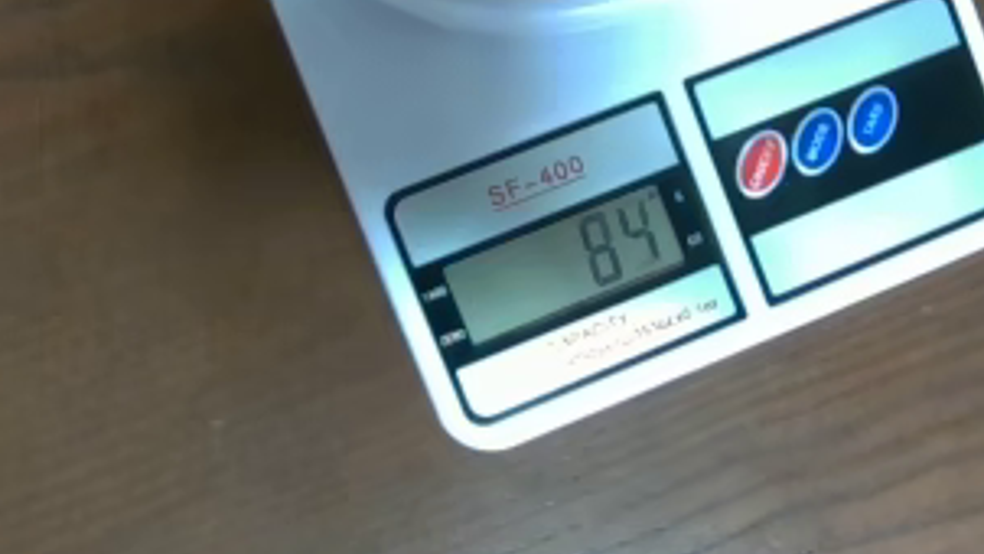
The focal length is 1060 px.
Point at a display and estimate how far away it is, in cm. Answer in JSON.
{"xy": [604, 249], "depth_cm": 24.4}
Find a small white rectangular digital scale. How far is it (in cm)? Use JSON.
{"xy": [663, 167], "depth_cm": 24.5}
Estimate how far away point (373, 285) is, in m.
0.257
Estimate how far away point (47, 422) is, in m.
0.248
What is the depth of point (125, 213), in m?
0.253
